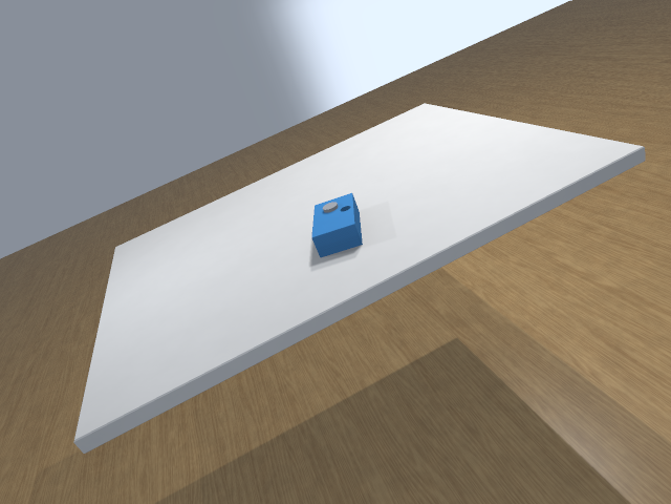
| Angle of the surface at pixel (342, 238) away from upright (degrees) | 0 |
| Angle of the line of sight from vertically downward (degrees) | 63 |
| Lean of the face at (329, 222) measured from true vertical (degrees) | 90 |
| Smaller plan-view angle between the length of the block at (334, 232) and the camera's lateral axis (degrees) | 90 |
